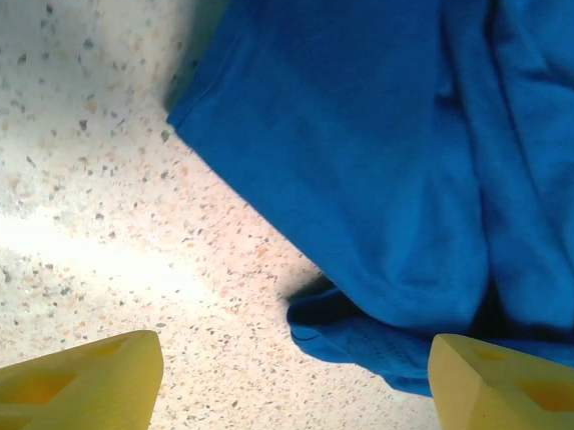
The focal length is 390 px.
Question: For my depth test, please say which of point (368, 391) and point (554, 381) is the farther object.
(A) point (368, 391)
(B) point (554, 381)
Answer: A

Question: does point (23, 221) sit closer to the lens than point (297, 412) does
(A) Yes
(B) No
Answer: A

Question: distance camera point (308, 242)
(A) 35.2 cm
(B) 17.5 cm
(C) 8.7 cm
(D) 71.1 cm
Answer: B

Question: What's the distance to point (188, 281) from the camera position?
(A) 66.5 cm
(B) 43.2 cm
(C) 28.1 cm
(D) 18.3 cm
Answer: D

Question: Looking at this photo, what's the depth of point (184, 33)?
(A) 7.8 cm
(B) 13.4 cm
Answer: B

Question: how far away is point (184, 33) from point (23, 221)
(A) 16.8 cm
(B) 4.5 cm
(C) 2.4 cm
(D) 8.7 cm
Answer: D

